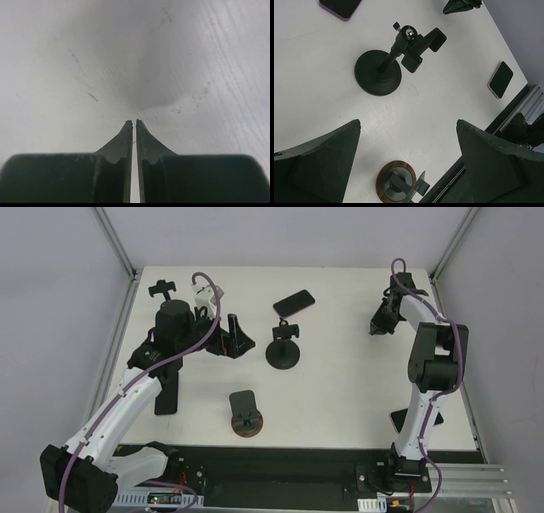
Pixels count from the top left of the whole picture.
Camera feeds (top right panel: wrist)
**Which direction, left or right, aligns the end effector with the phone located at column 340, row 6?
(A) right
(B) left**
B

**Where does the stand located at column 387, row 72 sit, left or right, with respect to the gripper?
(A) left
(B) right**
A

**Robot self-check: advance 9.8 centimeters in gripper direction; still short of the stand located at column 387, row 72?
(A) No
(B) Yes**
B

